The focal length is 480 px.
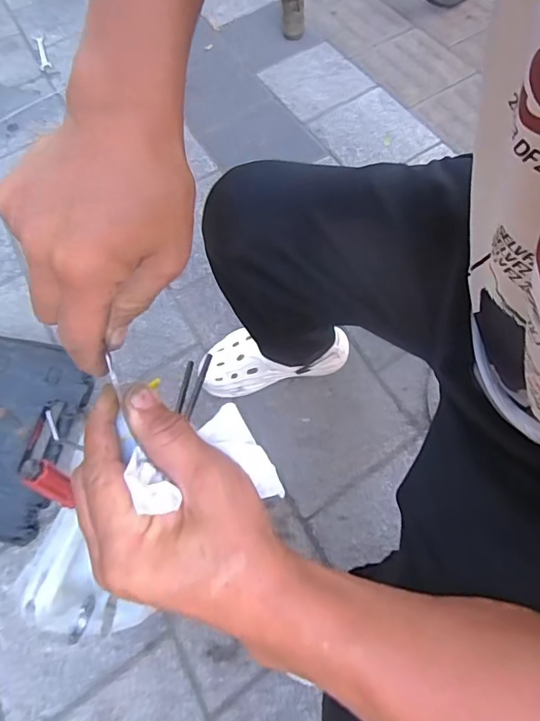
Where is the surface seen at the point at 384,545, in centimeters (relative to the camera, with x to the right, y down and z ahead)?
(18.6, 27.6, 84.4)

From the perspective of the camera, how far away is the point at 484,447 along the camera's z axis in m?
0.432

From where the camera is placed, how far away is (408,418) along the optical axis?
0.905 metres

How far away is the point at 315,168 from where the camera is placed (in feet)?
1.591

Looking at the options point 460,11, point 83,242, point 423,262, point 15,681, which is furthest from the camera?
point 460,11

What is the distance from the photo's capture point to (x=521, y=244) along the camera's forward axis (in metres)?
0.286

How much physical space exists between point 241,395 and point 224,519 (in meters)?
0.653

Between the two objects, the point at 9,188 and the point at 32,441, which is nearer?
the point at 9,188

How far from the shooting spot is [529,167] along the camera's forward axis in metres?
0.240

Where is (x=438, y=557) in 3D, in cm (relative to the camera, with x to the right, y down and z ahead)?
(12.5, 13.5, 38.6)

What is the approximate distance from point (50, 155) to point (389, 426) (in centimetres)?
77.7

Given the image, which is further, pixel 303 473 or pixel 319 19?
pixel 319 19

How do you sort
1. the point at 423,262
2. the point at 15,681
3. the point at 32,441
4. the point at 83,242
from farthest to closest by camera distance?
the point at 32,441, the point at 15,681, the point at 423,262, the point at 83,242

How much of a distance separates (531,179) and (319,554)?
73.5 centimetres

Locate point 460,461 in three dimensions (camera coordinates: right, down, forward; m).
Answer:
(0.166, 0.080, 0.437)

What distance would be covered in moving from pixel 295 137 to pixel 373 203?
0.845 meters

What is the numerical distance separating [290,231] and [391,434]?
0.540 meters

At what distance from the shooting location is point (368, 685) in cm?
28.7

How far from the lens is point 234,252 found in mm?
493

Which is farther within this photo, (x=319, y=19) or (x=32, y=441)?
(x=319, y=19)

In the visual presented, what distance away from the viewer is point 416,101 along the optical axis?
1.119m

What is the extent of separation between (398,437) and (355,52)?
103.7 cm

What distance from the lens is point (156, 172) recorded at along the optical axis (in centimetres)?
23.7
